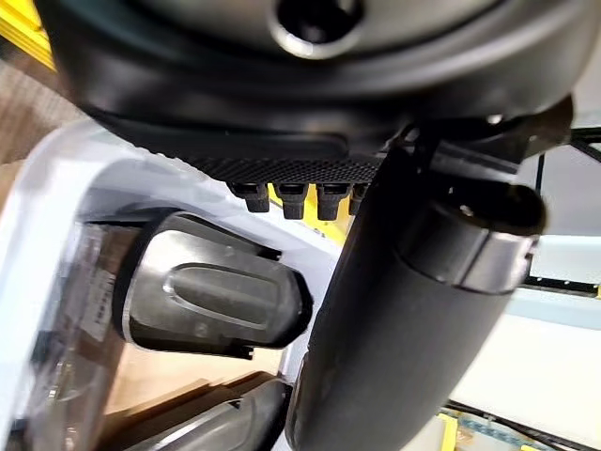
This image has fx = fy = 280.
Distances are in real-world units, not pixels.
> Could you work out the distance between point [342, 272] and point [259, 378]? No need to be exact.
about 15 inches
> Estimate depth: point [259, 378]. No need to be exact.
about 15 inches
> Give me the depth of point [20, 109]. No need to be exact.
about 17 inches
